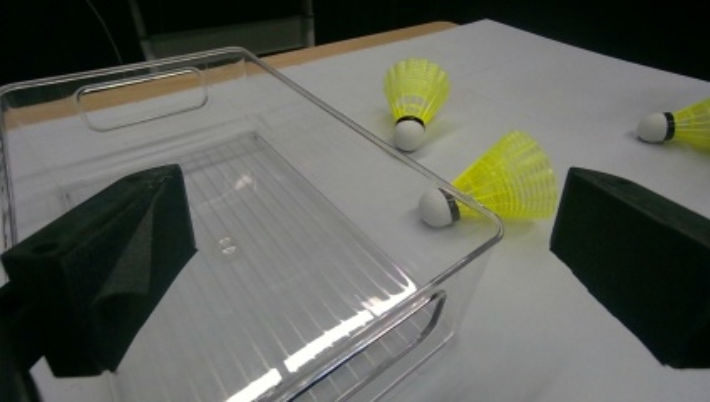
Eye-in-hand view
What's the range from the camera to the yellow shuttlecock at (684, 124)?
Around 325 mm.
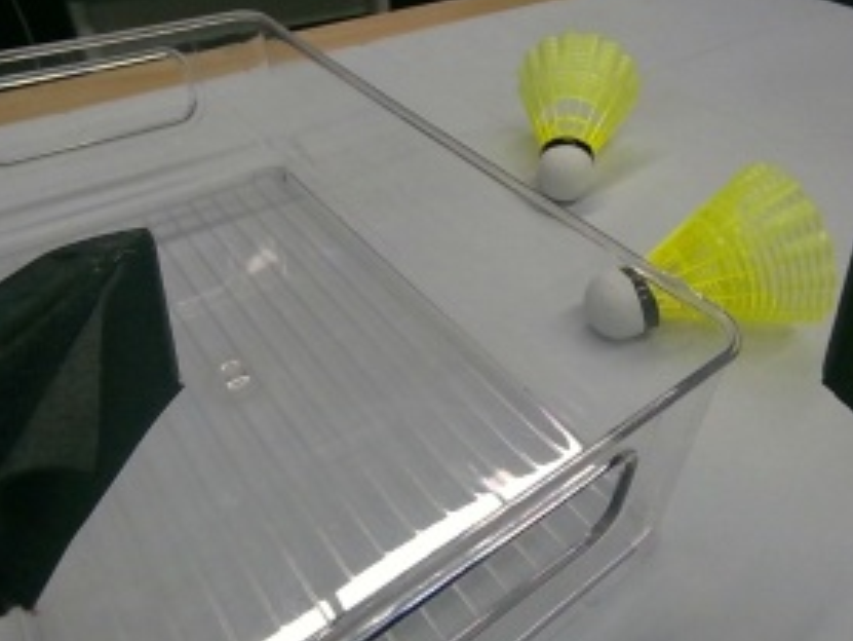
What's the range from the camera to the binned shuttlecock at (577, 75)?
Around 324 mm.
